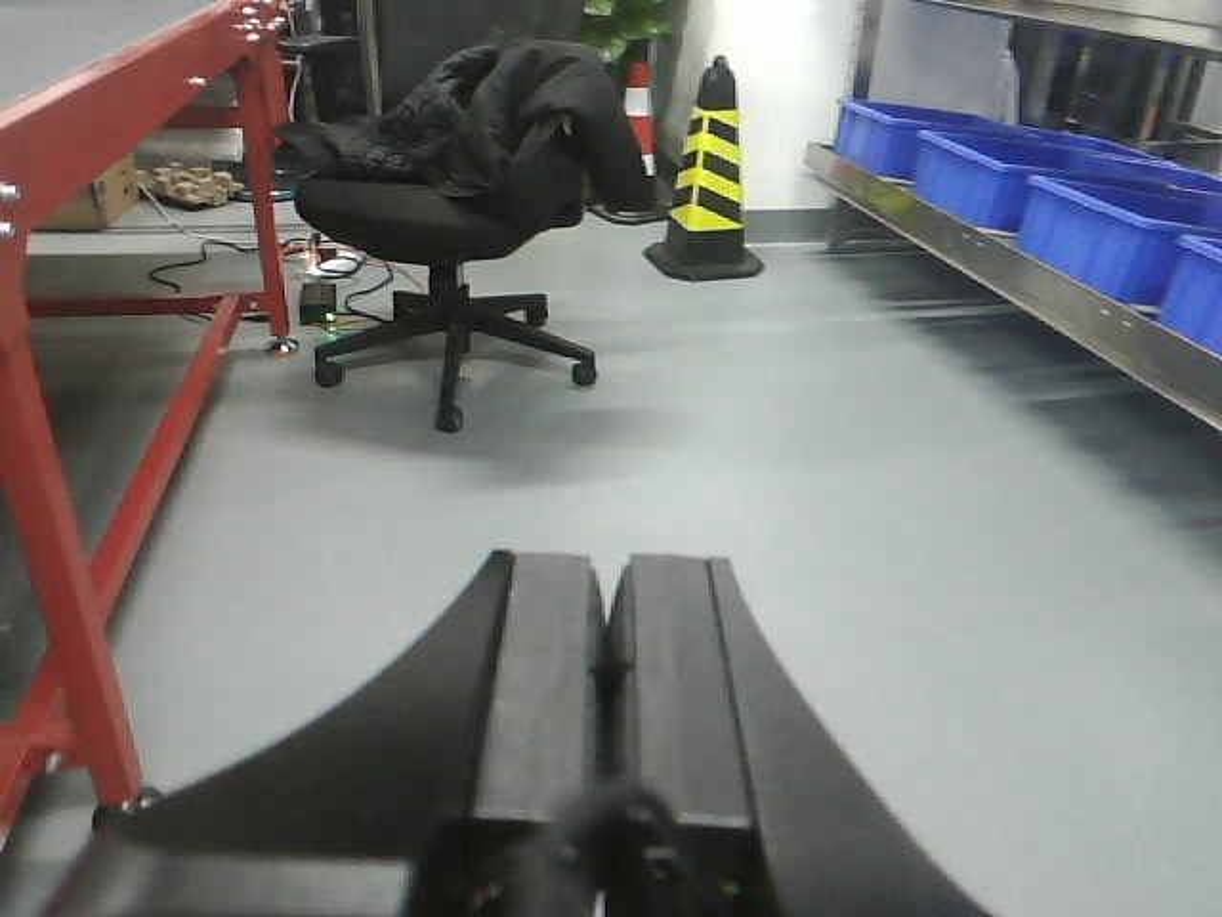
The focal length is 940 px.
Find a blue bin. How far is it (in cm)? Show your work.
Position in the image: (1194, 295)
Edge pixels: (1190, 235), (1190, 339)
Apparent size = 339 - 235 = 104 px
Actual size ≈ 18.9 cm
Distance = focal length · actual size / apparent size = 940 · 18.9 / 104 = 170.8 cm
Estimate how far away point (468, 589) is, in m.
0.114
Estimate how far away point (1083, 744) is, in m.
1.278
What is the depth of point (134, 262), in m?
2.843
